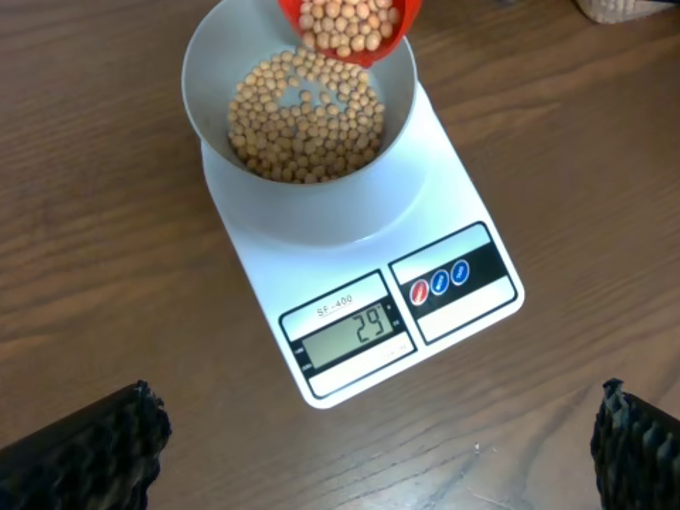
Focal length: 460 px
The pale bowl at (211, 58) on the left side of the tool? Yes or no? yes
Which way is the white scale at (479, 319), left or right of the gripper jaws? right
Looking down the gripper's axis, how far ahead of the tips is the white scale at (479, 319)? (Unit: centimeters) 17.2 centimeters
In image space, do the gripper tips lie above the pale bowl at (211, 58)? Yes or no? no
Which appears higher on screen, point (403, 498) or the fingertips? the fingertips
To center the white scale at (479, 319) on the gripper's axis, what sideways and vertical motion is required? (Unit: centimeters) right by 6.1 centimeters and down by 9.1 centimeters
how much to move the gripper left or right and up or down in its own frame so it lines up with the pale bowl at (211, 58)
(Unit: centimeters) left by 9.2 centimeters and up by 5.9 centimeters
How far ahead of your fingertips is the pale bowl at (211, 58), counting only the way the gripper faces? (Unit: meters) 0.196 meters
